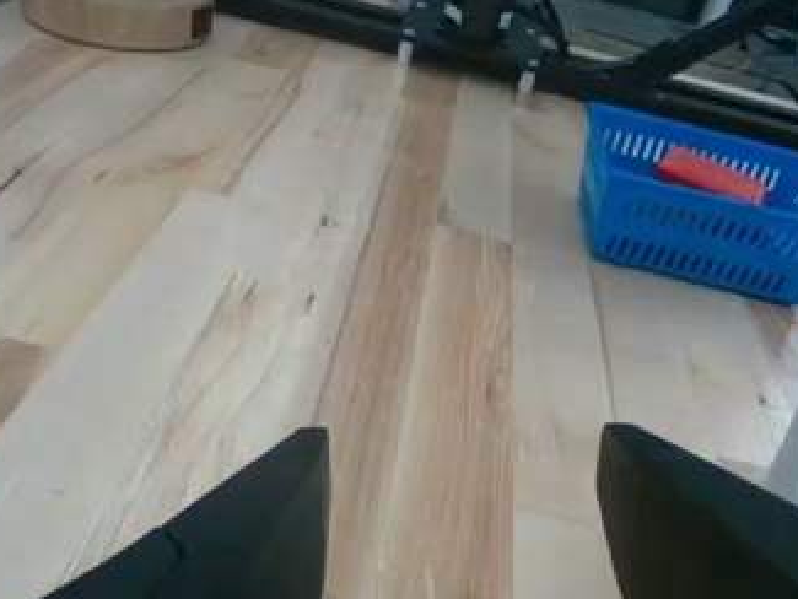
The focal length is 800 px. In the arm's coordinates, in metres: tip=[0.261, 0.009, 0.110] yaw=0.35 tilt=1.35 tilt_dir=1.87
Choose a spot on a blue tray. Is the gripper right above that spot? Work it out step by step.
Blue tray: at (767, 251)
Spot straight below the gripper: below the image
Offset right in the image ≈ 0.217 m
Offset up in the image ≈ 0.311 m
Image right, in the arm's axes = (cos(yaw), sin(yaw)) = (cos(0.35), sin(0.35)) = (0.939, 0.343)
Image up, in the arm's axes = (-sin(yaw), cos(yaw)) = (-0.343, 0.939)
Move = offset right × image right + offset up × image up = 0.217 × (0.939, 0.343) + 0.311 × (-0.343, 0.939) = (0.097, 0.366) m
Goal = tip + move = (0.261, 0.009) + (0.097, 0.366) = (0.358, 0.375) m
Distance to move = √(0.097² + 0.366²) = 0.379 m
Lined up (within 0.02 m)? 0.379 ≥ 0.02, so no
